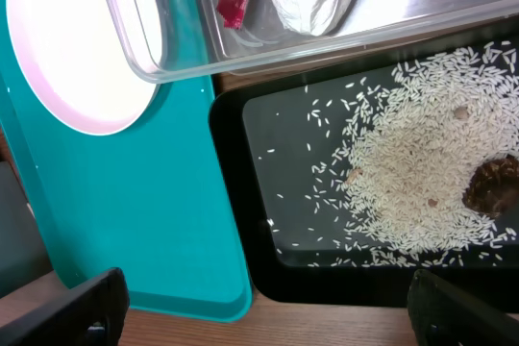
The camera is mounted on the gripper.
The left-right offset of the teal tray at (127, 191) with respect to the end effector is 16 cm to the left.
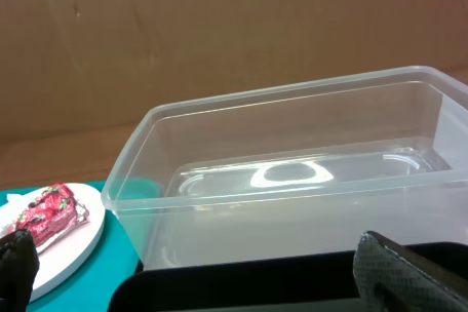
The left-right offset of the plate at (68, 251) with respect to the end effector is 14 cm to the left.
